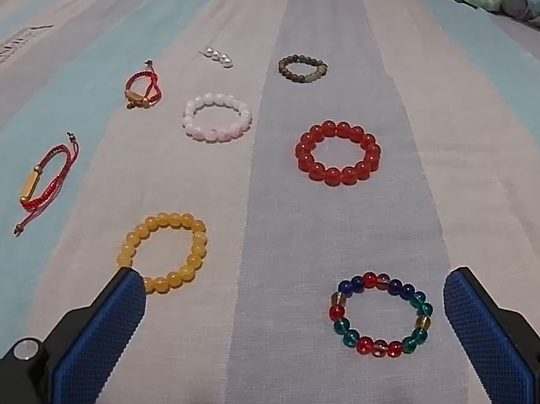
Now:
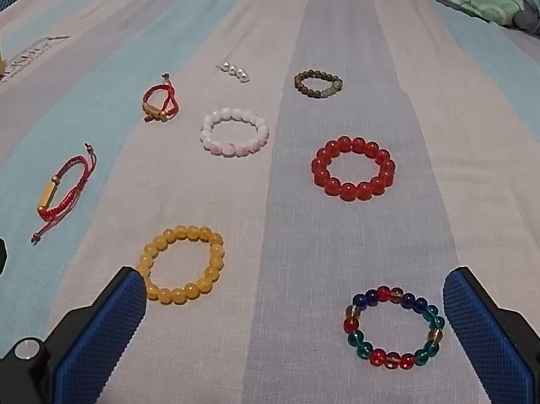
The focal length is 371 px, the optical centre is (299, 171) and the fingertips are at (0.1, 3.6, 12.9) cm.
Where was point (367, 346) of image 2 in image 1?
[354, 334]
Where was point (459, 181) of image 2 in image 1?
[444, 166]
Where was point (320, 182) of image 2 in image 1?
[304, 167]
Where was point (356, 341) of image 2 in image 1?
[342, 329]
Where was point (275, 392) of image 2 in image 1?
[259, 382]
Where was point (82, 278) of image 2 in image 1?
[62, 269]
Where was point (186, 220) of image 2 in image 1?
[167, 207]
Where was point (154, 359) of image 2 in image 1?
[132, 351]
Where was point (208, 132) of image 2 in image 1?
[190, 118]
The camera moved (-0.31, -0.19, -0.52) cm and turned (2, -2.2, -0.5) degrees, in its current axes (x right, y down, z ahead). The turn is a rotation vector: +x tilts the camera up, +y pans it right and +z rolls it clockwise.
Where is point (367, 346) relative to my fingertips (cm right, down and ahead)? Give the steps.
In image 1: (354, 334)
Lens distortion: too large to triangulate
Estimated depth ≈ 20.9 cm
Right of the camera ≈ 4.2 cm
Down from the camera ≈ 10.9 cm
Offset = (right, down, depth) − fingertips = (4.2, 10.9, 20.9) − (0.1, 3.6, 12.9) = (4.1, 7.3, 8.0) cm
Between the fingers? no
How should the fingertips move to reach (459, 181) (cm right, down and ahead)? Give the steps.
In image 1: (444, 166)
Lens distortion: small
With the camera's turn undone = (444, 166) rotated by (-2, 2.2, 0.5) degrees = (461, 180)
Parallax in x = 461 − 459 = 2 px, too small to triangulate
Estimated depth ≈ 32.1 cm
Right of the camera ≈ 14.8 cm
Down from the camera ≈ 1.0 cm
Offset = (right, down, depth) − fingertips = (14.8, 1.0, 32.1) − (0.1, 3.6, 12.9) = (14.7, -2.6, 19.2) cm
Between the fingers? no
